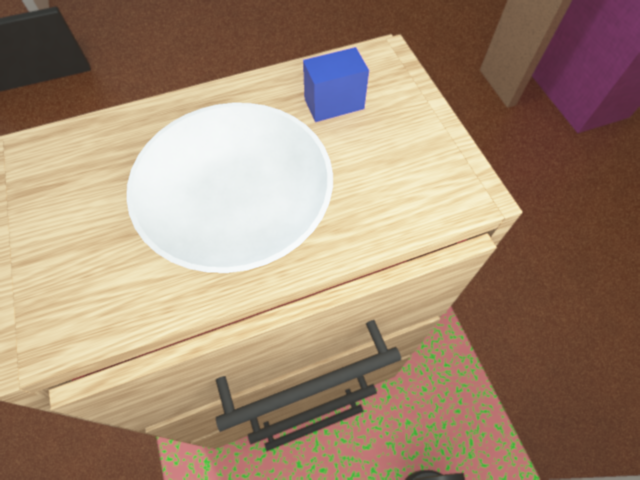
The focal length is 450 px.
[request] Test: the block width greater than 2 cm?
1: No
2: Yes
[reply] 2: Yes
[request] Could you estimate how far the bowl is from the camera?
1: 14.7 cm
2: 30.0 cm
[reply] 2: 30.0 cm
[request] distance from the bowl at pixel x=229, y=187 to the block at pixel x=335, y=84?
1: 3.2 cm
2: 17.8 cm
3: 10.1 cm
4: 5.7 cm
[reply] 3: 10.1 cm
